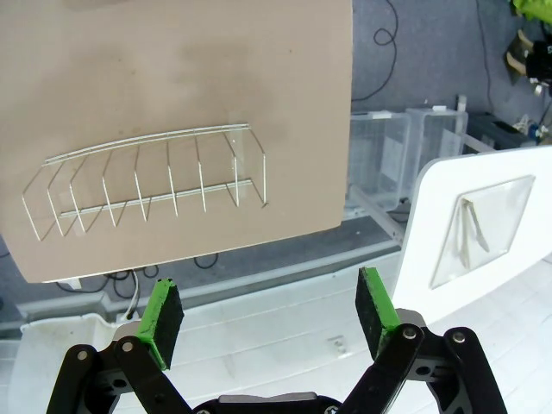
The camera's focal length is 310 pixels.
Q: Range to the flat steel tray near x=496, y=207, in centimeters?
A: 70.1 cm
Q: What distance is there between the spot at pixel x=218, y=121 and the flat steel tray near x=496, y=207, in centimeters?
A: 73.9 cm
Q: what is distance of the spot at pixel x=534, y=130 to the camera
Answer in centimeters.
A: 189.2 cm
Q: dist the spot at pixel x=222, y=285 to the spot at pixel x=86, y=241, in centimeters?
A: 133.3 cm
Q: Am I right that the spot at pixel x=222, y=285 is closer to the camera than the spot at pixel x=285, y=127, or not?
A: Nope
